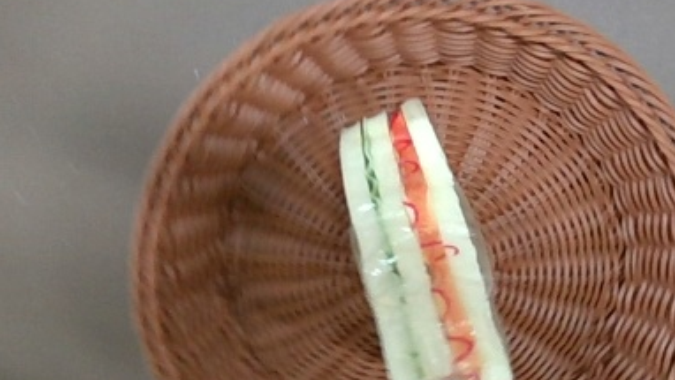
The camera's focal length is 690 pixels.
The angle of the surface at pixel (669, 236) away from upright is 27 degrees.
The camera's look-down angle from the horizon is 78 degrees.
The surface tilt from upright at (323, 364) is 86 degrees.
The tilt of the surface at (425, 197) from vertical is 45 degrees.
